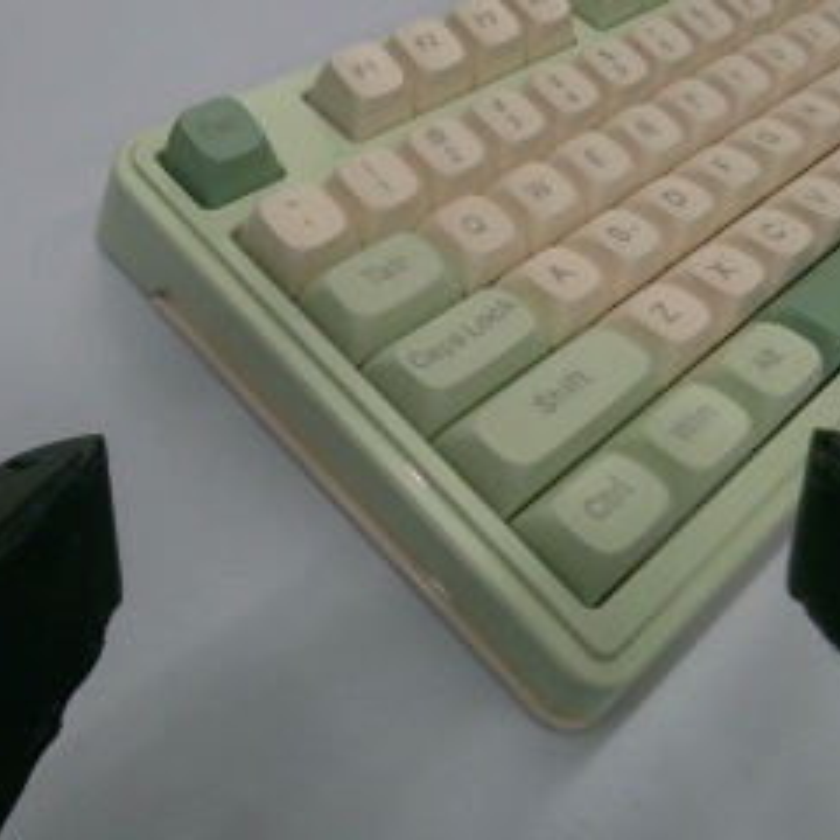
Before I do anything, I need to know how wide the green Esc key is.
My estimate is 2.0 cm.
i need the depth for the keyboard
Approximately 15.2 cm.
